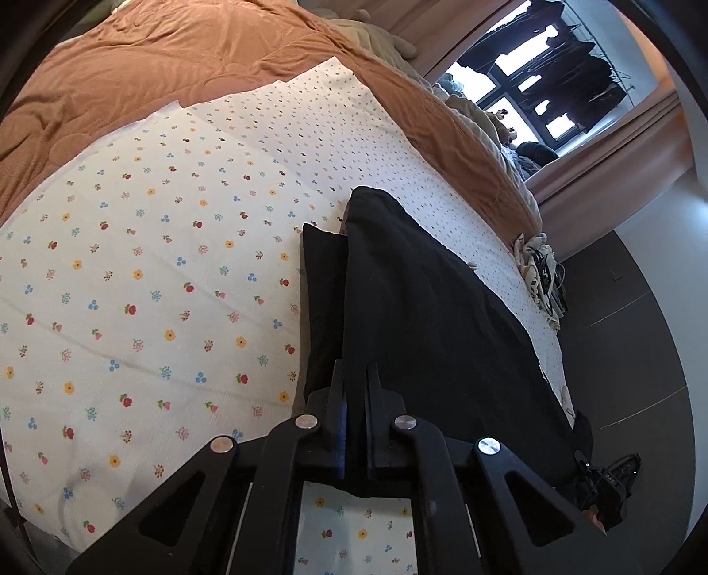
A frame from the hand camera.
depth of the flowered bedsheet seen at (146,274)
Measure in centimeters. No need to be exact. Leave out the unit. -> 14
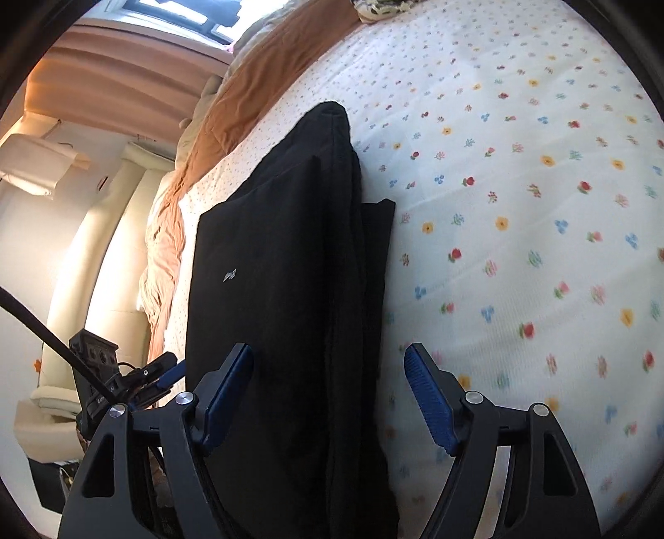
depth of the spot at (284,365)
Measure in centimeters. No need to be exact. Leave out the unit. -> 11
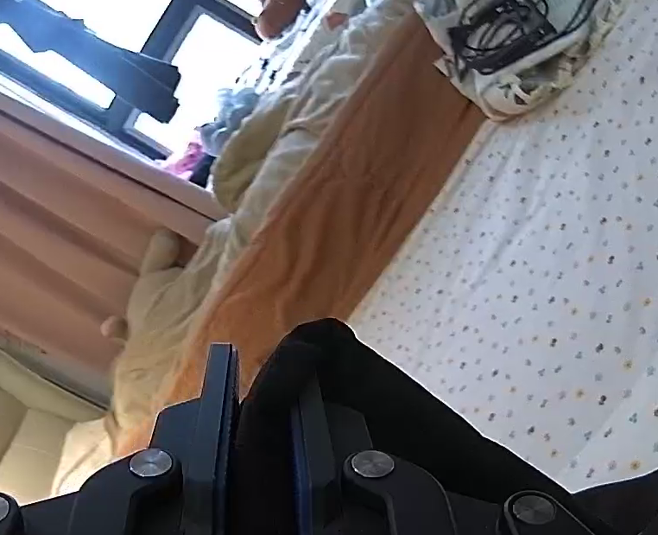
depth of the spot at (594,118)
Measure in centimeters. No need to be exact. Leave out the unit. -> 33
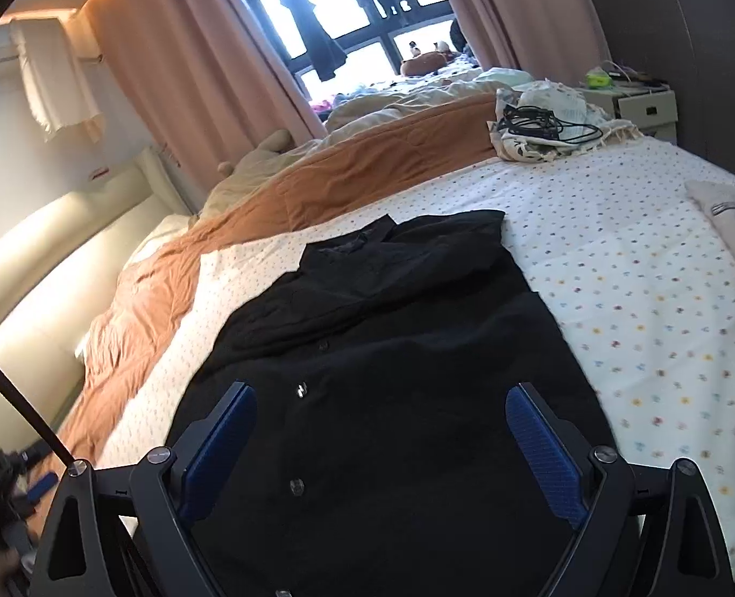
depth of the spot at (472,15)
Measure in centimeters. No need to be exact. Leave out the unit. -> 113
